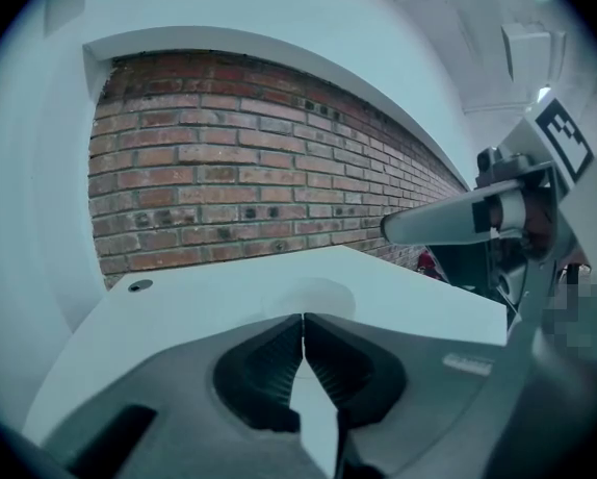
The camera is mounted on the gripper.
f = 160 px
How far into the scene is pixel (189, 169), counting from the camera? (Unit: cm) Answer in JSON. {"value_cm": 36.7}
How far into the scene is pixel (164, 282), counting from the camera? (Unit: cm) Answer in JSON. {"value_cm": 31.6}
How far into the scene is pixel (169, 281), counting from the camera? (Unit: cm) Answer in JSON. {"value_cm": 32.4}
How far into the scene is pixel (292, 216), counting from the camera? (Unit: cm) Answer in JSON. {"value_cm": 54.9}
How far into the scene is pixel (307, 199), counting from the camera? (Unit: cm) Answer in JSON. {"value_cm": 56.5}
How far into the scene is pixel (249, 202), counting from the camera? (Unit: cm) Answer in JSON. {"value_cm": 46.8}
